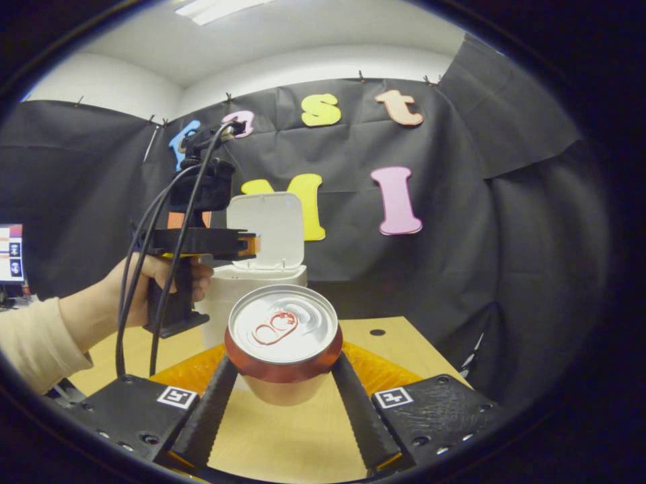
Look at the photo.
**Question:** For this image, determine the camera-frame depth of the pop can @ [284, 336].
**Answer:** 9.7 centimetres.

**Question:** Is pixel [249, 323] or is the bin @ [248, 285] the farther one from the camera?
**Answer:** The bin @ [248, 285].

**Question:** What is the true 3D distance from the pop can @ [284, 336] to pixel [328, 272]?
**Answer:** 72.6 centimetres.

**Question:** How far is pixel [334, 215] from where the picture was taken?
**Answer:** 83.3 centimetres.

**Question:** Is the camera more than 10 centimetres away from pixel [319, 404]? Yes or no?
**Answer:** Yes.

